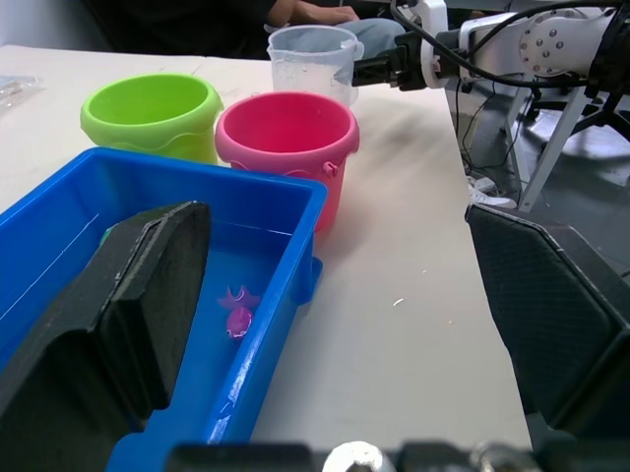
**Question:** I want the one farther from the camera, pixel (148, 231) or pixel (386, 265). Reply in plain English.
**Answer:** The more distant is pixel (386, 265).

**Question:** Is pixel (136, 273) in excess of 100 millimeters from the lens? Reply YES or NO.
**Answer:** NO

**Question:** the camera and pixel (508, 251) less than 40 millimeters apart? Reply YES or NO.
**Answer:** NO

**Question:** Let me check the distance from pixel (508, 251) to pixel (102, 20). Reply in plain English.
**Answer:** About 1116 millimeters.

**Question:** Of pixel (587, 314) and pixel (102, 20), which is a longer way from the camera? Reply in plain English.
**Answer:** The farther one is pixel (102, 20).

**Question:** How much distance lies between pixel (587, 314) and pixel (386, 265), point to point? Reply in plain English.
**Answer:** Roughly 251 millimeters in a straight line.

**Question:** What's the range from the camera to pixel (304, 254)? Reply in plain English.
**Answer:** Depth: 234 millimeters.

